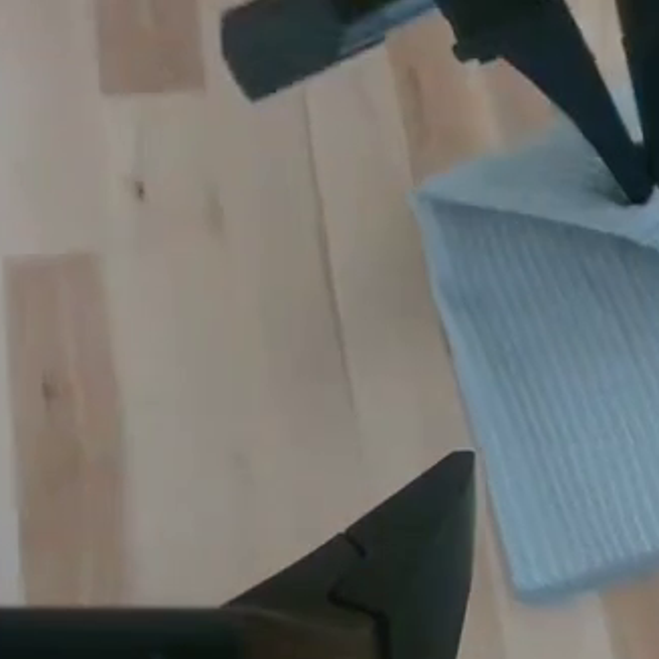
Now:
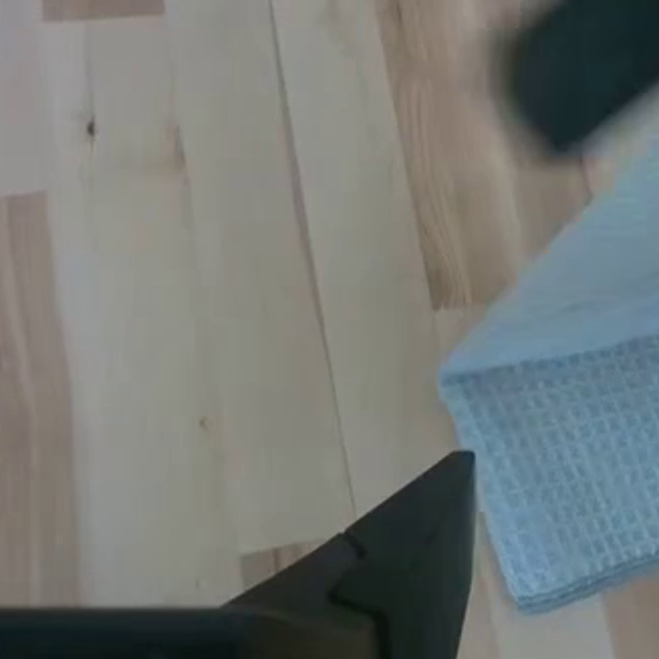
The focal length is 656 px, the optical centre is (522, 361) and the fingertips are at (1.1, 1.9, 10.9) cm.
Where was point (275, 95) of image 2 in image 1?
[304, 156]
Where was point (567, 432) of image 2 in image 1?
[568, 439]
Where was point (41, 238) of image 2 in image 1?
[95, 291]
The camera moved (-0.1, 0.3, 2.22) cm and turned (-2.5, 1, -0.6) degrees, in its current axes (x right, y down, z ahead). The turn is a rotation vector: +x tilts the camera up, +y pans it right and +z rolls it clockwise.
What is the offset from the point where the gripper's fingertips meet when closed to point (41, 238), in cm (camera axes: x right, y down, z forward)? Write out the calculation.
Same point in image 1: (95, 291)
Lens distortion: small
With the camera's turn undone = (95, 291) rotated by (2.5, -1, 0.6) degrees = (77, 256)
Shift in x = 77 - 41 = 36 px
Pixels from centre = 77 - 522 = -445 px
Depth = (focal length * move right - pixels from centre * move ahead) / shift = (656 * (-0.1) - (-445) * 2.22) / 36 = (-65.6 - (-987.9)) / 36 = 922.3 / 36 = 25.6 cm
Right of the camera ~ -19.0 cm
Down from the camera ~ -4.8 cm
From the fingertips = (right, down, depth) - fingertips = (-19.0, -4.8, 25.6) - (1.1, 1.9, 10.9) = (-20.1, -6.7, 14.7) cm
Between the fingers? no
